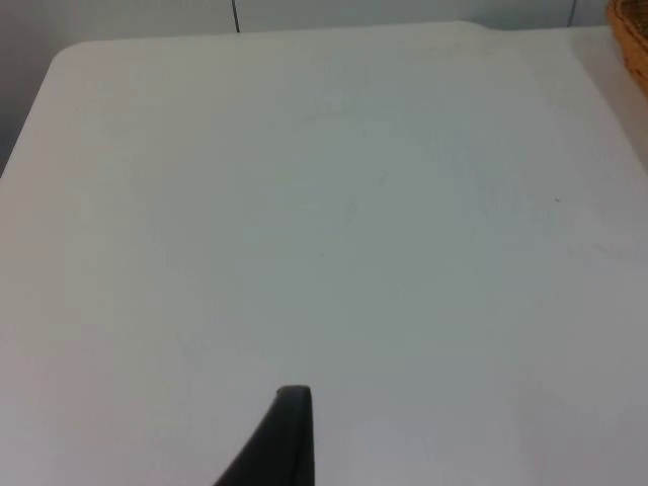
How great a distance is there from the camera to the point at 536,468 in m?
0.390

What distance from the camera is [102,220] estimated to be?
0.543m

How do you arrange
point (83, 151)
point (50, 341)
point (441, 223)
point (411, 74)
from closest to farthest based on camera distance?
1. point (50, 341)
2. point (441, 223)
3. point (83, 151)
4. point (411, 74)

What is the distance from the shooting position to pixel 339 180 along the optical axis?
570 mm

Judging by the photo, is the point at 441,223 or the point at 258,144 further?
the point at 258,144

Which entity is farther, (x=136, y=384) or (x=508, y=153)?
(x=508, y=153)

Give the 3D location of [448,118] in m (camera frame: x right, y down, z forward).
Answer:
(0.120, -0.136, 0.625)

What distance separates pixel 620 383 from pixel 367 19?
19.95 inches

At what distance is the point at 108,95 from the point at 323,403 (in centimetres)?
43.0

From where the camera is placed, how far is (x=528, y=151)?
0.590 meters

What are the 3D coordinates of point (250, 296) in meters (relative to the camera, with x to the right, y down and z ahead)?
(-0.060, 0.033, 0.483)

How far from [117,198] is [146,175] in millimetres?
36

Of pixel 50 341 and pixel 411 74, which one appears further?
pixel 411 74

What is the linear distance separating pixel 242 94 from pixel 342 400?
37.4cm

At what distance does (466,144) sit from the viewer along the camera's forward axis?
1.964 feet

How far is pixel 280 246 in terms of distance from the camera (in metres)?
0.518

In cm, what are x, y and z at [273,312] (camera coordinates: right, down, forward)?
(-4.1, 4.4, 47.3)

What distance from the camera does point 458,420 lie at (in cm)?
41.2

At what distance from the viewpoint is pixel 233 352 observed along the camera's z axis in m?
0.449

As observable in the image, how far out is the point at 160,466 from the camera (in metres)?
0.395

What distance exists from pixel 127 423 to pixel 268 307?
0.129m

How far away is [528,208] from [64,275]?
391 millimetres

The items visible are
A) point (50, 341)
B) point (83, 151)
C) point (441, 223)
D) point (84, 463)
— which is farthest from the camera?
point (83, 151)
